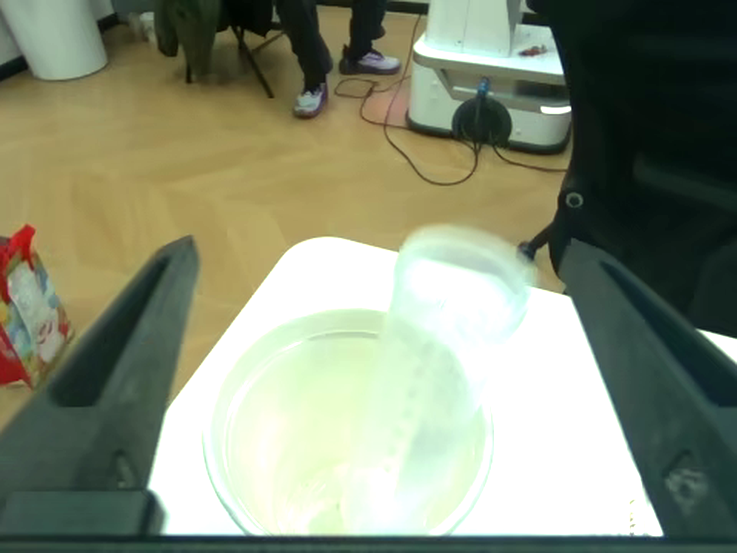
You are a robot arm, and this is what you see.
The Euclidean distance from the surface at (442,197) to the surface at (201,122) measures 1.01 m.
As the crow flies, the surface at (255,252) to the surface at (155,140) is 0.78 m.
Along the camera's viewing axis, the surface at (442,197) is 1.57 m out.
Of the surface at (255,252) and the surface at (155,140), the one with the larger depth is the surface at (155,140).
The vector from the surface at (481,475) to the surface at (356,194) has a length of 1.49 m.
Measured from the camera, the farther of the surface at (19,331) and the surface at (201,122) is the surface at (201,122).
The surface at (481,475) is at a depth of 0.12 m.
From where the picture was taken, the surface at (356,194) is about 1.58 m away.
